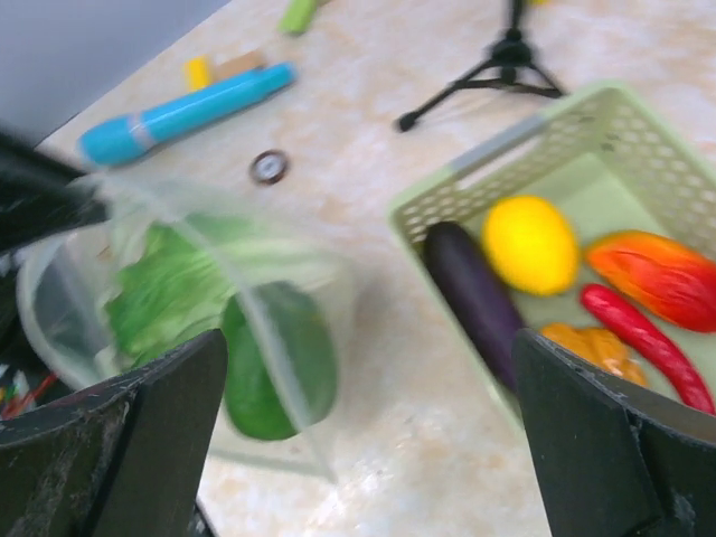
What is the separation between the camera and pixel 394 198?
36.3cm

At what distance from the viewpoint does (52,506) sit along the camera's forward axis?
0.070m

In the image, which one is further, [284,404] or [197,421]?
[284,404]

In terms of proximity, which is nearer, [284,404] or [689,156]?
[284,404]

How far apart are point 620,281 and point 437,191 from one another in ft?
0.503

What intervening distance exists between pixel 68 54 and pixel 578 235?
2.016 ft

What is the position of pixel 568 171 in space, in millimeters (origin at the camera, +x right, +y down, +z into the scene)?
(189, -87, 424)

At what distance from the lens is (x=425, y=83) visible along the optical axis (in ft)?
1.622

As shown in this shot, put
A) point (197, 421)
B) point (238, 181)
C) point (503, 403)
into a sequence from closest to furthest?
1. point (197, 421)
2. point (503, 403)
3. point (238, 181)

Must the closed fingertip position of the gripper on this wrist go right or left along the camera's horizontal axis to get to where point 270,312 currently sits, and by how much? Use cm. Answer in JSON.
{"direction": "left", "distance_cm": 5.2}

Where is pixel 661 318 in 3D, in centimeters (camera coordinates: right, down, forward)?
(23.7, 3.9, 36.3)

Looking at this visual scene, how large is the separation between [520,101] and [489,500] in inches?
14.09

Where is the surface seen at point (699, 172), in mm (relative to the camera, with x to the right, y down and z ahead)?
(236, -66, 320)

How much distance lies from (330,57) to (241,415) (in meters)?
0.407

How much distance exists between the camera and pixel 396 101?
494mm

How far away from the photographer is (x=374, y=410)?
0.395m

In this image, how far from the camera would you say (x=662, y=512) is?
0.070m

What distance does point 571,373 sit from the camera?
0.103 m

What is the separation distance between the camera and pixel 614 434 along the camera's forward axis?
8.4 centimetres

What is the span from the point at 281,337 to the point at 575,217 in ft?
0.917

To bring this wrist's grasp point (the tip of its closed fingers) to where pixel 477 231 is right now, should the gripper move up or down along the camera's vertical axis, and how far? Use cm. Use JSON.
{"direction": "up", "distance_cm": 5.4}

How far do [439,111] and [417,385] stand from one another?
0.879ft

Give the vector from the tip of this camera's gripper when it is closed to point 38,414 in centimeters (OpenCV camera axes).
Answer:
(-5.9, 0.4, -6.3)

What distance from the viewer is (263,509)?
388 millimetres

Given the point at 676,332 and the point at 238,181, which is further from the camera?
the point at 238,181

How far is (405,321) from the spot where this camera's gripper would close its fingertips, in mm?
269

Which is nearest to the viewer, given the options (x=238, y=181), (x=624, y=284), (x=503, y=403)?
(x=503, y=403)
